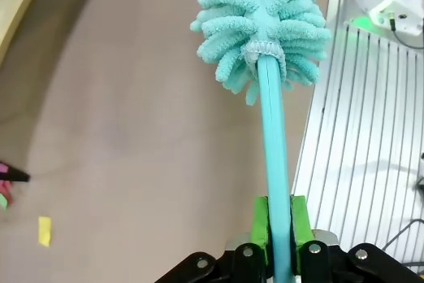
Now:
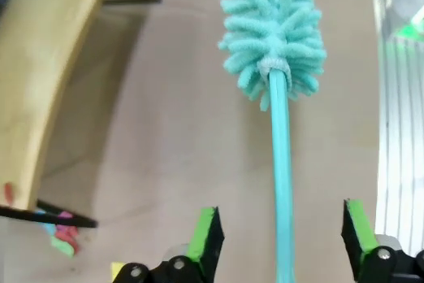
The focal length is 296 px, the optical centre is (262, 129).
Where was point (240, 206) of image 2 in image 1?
[159, 174]
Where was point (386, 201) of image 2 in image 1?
[310, 185]
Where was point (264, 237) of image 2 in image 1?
[178, 206]
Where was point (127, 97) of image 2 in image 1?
[69, 56]
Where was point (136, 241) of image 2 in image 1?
[63, 198]
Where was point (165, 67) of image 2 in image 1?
[107, 29]
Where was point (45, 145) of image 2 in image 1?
out of view
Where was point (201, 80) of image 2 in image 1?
[139, 47]
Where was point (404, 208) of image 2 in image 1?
[328, 195]
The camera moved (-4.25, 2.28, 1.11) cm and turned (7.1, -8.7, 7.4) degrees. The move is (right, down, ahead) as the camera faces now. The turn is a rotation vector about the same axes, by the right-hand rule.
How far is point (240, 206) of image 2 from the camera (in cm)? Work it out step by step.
Same point in image 1: (159, 174)
Lens distortion: too large to triangulate
Estimated depth ≈ 38.6 cm
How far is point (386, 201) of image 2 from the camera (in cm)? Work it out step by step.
Same point in image 1: (310, 185)
Lens distortion: too large to triangulate
Estimated depth ≈ 52.9 cm
